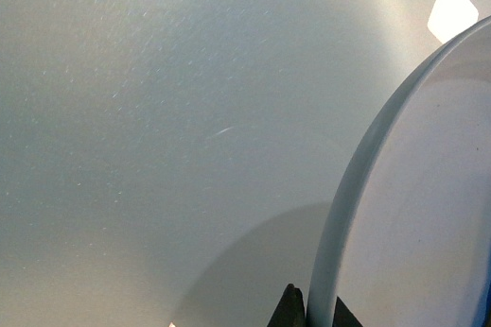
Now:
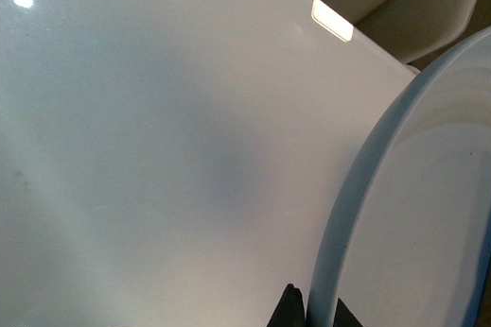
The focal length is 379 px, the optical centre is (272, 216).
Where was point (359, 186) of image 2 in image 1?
moved
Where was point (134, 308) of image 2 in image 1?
out of view
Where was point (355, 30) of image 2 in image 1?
out of view
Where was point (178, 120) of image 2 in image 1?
out of view
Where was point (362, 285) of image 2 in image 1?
moved
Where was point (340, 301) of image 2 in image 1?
on the gripper
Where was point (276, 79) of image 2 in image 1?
out of view
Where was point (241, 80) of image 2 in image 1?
out of view
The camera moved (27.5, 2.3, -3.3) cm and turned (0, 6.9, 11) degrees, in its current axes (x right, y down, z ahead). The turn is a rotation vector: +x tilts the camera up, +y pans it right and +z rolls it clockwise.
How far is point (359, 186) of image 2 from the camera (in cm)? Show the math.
In image 1: it moved, so can't triangulate
Depth ≈ 8.6 cm
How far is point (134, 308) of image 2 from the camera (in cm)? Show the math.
In image 1: out of view, so can't triangulate
Depth ≈ 33.8 cm
